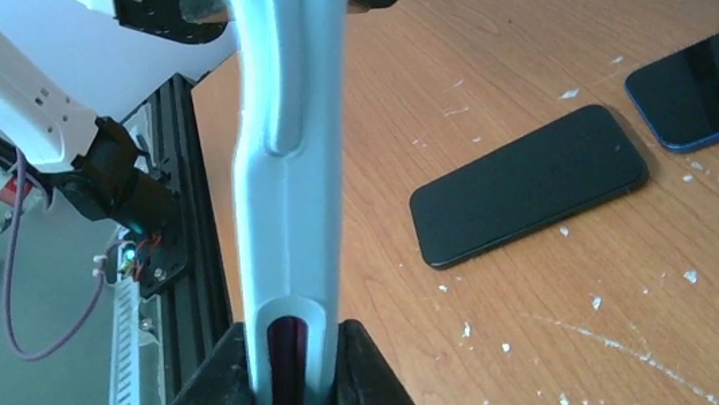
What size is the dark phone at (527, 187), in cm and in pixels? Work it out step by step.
Real size ≈ 14.5 cm
Edge pixels: (419, 240), (627, 139)
Apparent size = √((627 − 419)² + (240 − 139)²) = 231 px
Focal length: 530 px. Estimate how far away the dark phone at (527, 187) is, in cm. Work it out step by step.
Depth = focal length × real size ÷ apparent size = 530 × 14.5 ÷ 231 = 33.3 cm
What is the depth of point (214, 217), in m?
0.575
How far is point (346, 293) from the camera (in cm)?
39.9
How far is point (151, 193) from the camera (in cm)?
56.6
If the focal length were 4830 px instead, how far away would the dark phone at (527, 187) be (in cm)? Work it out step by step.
Depth = focal length × real size ÷ apparent size = 4830 × 14.5 ÷ 231 = 303.2 cm
